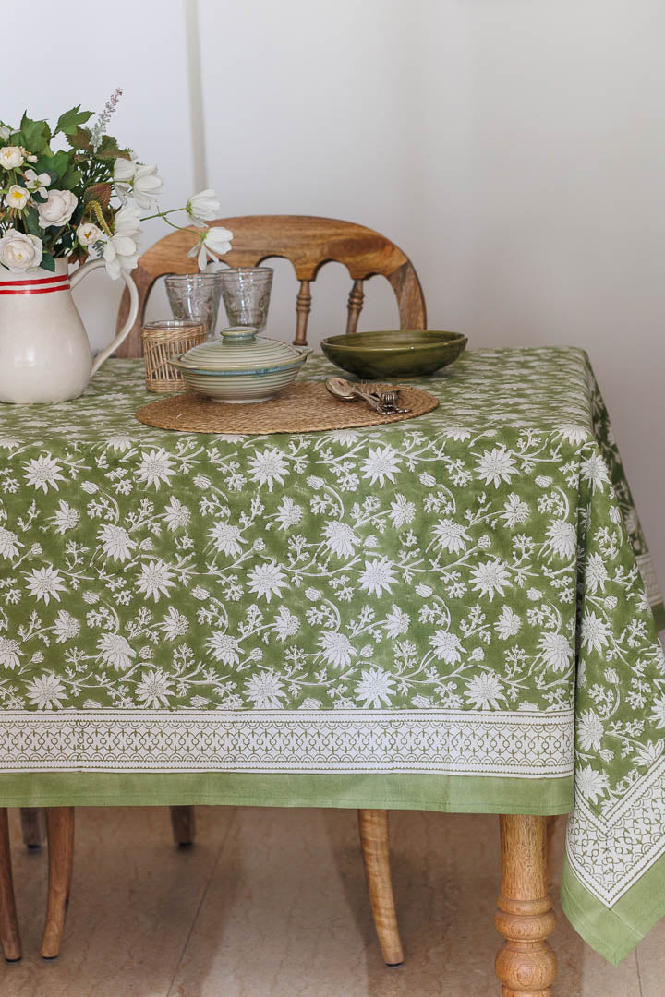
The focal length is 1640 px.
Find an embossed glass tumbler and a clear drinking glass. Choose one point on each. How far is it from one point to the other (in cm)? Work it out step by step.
Embossed glass tumbler: pixel (247, 295), depth: about 225.2 cm
Clear drinking glass: pixel (196, 297), depth: about 222.4 cm
Gap across the image: about 6.8 cm
Depth gap = 225.2 - 222.4 = 2.8 cm
Straight-line distance = sqrt(gap across the image^2 + depth gap^2) = sqrt(6.8^2 + 2.8^2) = 7.4 cm
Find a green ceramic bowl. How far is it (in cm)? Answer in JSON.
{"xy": [393, 352], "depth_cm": 212.2}
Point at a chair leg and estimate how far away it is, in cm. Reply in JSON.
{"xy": [380, 883], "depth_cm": 216.6}
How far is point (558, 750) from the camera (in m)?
1.85
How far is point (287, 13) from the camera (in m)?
3.00
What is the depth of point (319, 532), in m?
1.84
